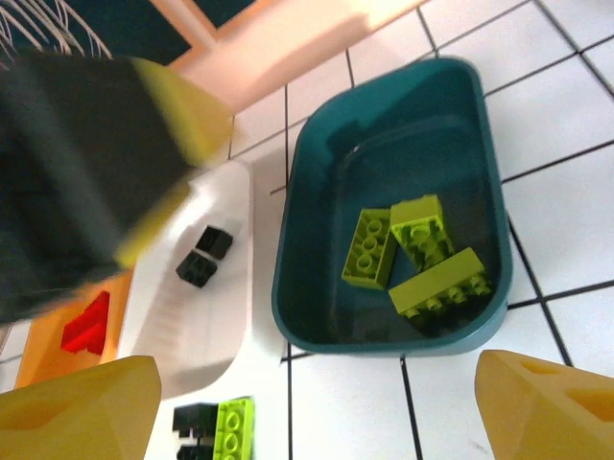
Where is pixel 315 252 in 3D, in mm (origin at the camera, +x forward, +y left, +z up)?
(335, -7, -16)

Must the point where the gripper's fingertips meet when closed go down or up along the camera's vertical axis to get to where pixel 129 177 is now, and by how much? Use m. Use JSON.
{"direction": "up", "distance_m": 0.050}

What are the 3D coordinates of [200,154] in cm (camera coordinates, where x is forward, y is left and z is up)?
(11.3, 3.2, 2.4)

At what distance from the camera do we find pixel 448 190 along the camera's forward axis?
318 millimetres

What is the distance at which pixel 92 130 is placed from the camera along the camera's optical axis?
3.91 inches

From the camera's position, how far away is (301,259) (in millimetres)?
317

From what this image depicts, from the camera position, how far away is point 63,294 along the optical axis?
102 mm

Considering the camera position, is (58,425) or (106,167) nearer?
(58,425)

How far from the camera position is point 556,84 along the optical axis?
0.315m

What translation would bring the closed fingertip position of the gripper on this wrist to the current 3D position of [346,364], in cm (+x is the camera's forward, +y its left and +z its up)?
(20.5, -3.0, -6.8)

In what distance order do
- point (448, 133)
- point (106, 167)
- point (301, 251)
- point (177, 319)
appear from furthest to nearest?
1. point (177, 319)
2. point (448, 133)
3. point (301, 251)
4. point (106, 167)

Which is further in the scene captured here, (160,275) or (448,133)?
(160,275)

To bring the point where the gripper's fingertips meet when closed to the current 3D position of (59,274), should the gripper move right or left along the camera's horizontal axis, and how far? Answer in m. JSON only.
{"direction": "left", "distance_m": 0.067}

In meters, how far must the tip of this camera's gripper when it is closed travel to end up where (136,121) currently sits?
0.083

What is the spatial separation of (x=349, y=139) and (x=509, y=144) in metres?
0.148

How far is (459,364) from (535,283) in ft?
0.247

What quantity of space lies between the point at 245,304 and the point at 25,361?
0.959 ft

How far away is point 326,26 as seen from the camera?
1.637ft

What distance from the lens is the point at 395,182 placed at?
0.353 metres

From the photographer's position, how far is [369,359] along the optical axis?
29.0 centimetres

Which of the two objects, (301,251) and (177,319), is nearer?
(301,251)

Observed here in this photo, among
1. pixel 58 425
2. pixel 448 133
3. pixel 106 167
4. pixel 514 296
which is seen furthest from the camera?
pixel 448 133

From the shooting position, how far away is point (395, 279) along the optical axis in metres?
0.305

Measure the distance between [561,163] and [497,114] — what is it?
0.253 feet

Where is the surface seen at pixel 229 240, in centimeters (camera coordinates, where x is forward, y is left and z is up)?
(43.5, 8.8, -0.7)

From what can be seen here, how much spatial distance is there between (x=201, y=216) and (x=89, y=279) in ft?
1.241

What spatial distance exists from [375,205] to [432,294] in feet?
0.398
